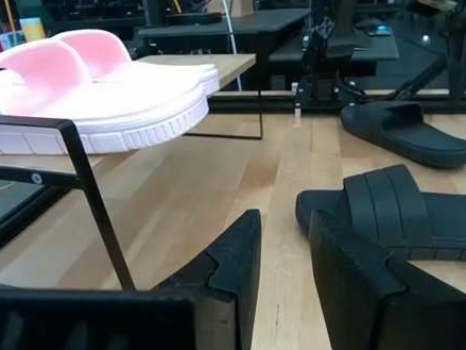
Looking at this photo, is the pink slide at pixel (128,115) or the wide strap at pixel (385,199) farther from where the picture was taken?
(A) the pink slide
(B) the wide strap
B

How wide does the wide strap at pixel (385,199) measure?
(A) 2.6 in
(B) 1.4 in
A

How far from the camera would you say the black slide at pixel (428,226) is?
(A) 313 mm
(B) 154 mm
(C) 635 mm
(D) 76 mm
A

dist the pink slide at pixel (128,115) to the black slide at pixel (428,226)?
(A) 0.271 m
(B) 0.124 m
A

